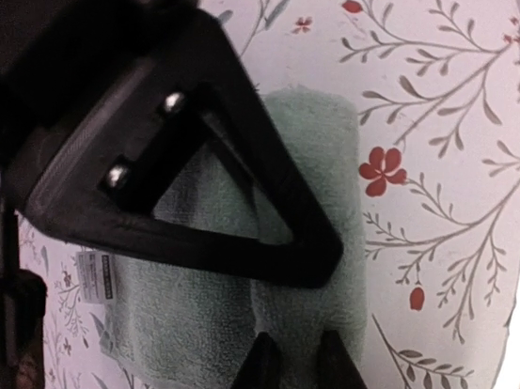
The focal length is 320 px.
Q: Which side of the white label at pixel (99, 289) is the towel at pixel (186, 350) on in the image, left or right? Answer in JSON.
A: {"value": "right"}
Q: relative to the towel at pixel (186, 350), is the white label at pixel (99, 289) down or up in the photo
Answer in JSON.
A: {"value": "up"}
Q: If the gripper moves 3.8 inches forward, will its fingertips overshoot the white label at pixel (99, 289)? Answer in JSON.
A: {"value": true}
